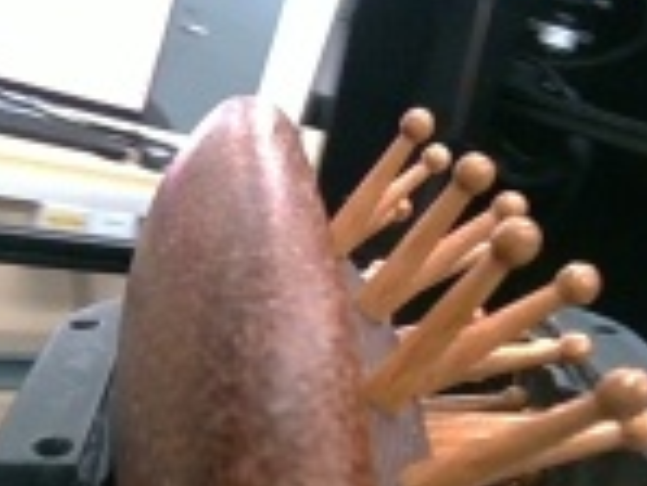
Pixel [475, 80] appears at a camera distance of 138 cm.
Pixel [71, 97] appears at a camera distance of 171 cm.
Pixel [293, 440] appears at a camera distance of 7 cm.
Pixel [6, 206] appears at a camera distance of 133 cm.
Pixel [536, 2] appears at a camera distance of 140 cm.
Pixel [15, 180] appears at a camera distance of 133 cm.
